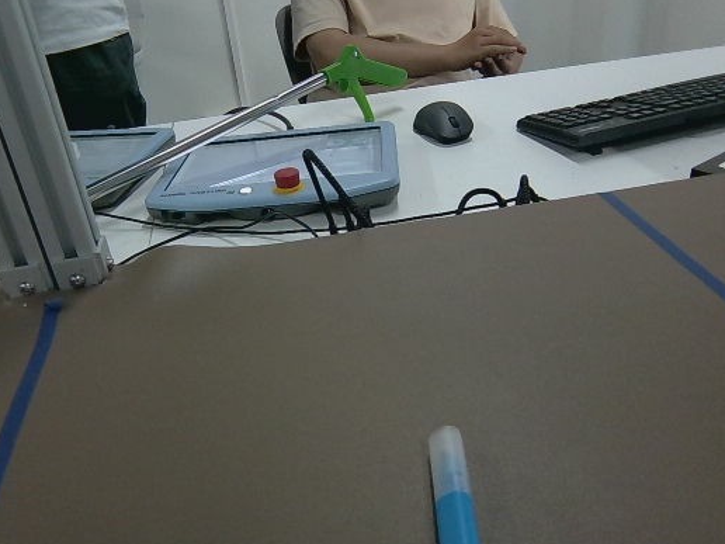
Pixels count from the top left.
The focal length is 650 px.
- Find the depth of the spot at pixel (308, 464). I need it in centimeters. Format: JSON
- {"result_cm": 29.4}
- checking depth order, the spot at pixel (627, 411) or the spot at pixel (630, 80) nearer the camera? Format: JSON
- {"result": "spot at pixel (627, 411)"}
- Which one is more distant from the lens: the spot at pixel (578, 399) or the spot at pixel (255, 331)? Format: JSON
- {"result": "spot at pixel (255, 331)"}
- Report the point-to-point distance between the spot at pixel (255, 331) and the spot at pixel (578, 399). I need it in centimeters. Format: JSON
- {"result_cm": 18.2}
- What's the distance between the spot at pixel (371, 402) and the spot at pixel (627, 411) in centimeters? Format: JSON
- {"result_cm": 12.0}
